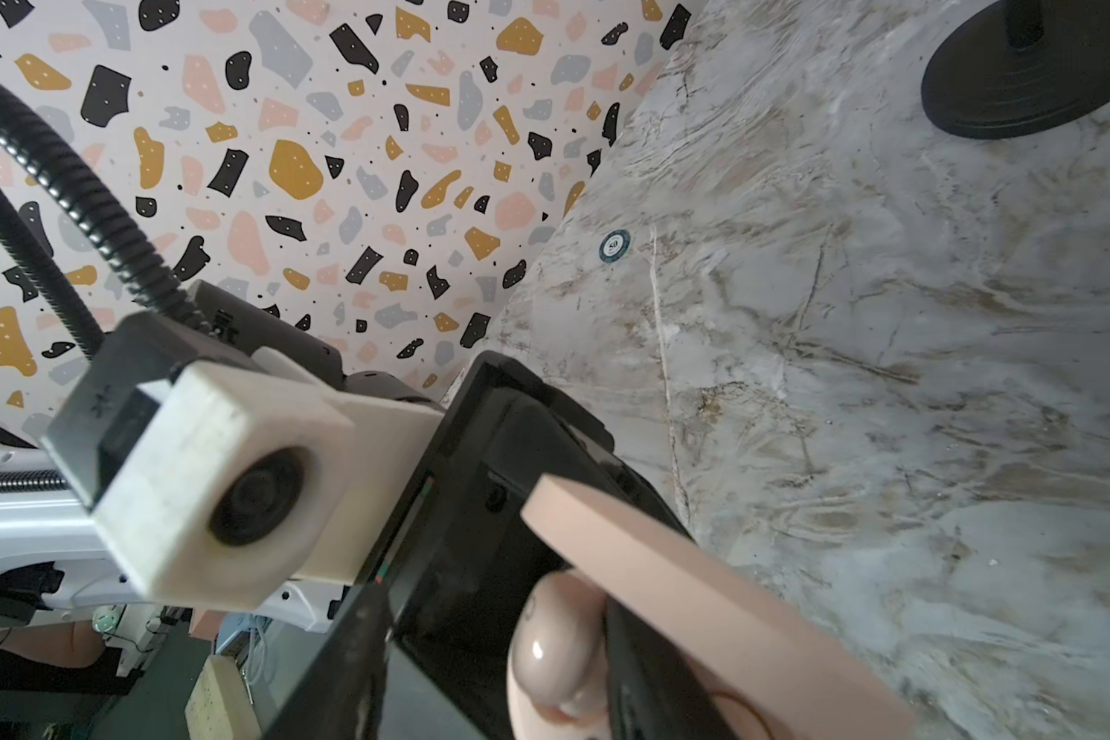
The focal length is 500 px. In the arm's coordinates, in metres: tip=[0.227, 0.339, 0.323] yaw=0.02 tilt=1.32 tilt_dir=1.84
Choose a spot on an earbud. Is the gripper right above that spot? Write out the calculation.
Earbud: pixel (555, 656)
Spot straight below the gripper: (536, 620)
Offset right in the picture ≈ 0.004 m
Offset up in the picture ≈ -0.006 m
Picture right, in the arm's axes = (cos(yaw), sin(yaw)) = (cos(0.02), sin(0.02)) = (1.000, 0.020)
Picture up, in the arm's axes = (-sin(yaw), cos(yaw)) = (-0.020, 1.000)
Move = offset right · picture right + offset up · picture up = 0.004 · (1.000, 0.020) + (-0.006) · (-0.020, 1.000) = (0.004, -0.006) m
Target = tip + move = (0.227, 0.339) + (0.004, -0.006) = (0.231, 0.333) m
Distance to move = √(0.004² + (-0.006)²) = 0.007 m
Lined up (within 0.02 m)? 0.007 < 0.02, so yes
